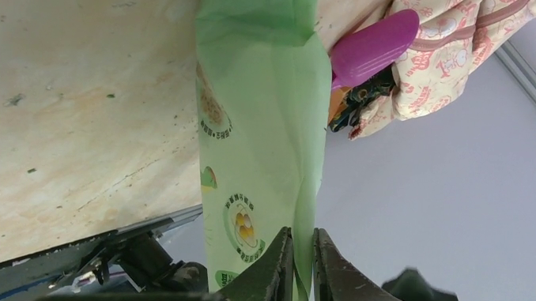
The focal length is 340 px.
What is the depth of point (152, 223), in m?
0.55
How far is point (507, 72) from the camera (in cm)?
77.5
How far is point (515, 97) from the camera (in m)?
0.78
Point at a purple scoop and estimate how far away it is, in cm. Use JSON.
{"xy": [371, 47], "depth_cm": 41.4}
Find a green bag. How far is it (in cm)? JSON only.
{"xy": [264, 63], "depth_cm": 15.3}
